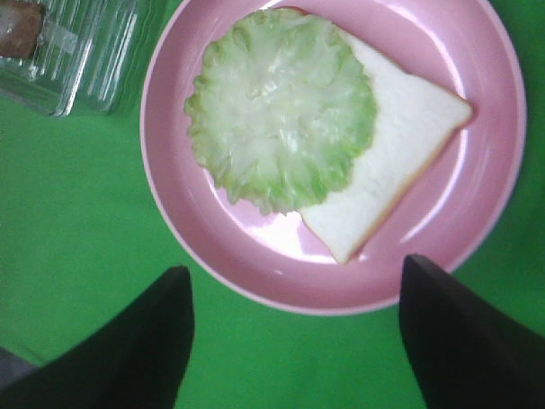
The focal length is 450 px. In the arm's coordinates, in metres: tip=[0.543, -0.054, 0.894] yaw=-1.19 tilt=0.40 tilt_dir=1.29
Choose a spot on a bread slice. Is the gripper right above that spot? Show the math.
Bread slice: at (420, 114)
Where the gripper would land: (358, 207)
Gap right in the image ≈ 0.029 m
Gap up in the image ≈ 0.050 m
Image right, in the arm's axes = (cos(yaw), sin(yaw)) = (cos(-1.19), sin(-1.19)) = (0.372, -0.928)
Image up, in the arm's axes = (-sin(yaw), cos(yaw)) = (0.928, 0.372)
Move = gap right × image right + gap up × image up = 0.029 × (0.372, -0.928) + 0.050 × (0.928, 0.372) = (0.057, -0.008) m
Goal = tip + move = (0.543, -0.054) + (0.057, -0.008) = (0.600, -0.062) m
Length of the move = √(0.057² + (-0.008)²) = 0.058 m
Lined up (within 0.02 m)? 0.058 ≥ 0.02, so no
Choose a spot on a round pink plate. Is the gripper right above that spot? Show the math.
Round pink plate: at (434, 24)
Where the gripper would land: (358, 207)
Gap right in the image ≈ 0.034 m
Gap up in the image ≈ 0.097 m
Image right, in the arm's axes = (cos(yaw), sin(yaw)) = (cos(-1.19), sin(-1.19)) = (0.372, -0.928)
Image up, in the arm's axes = (-sin(yaw), cos(yaw)) = (0.928, 0.372)
Move = gap right × image right + gap up × image up = 0.034 × (0.372, -0.928) + 0.097 × (0.928, 0.372) = (0.103, 0.005) m
Goal = tip + move = (0.543, -0.054) + (0.103, 0.005) = (0.646, -0.049) m
Length of the move = √(0.103² + 0.005²) = 0.103 m
Lined up (within 0.02 m)? 0.103 ≥ 0.02, so no
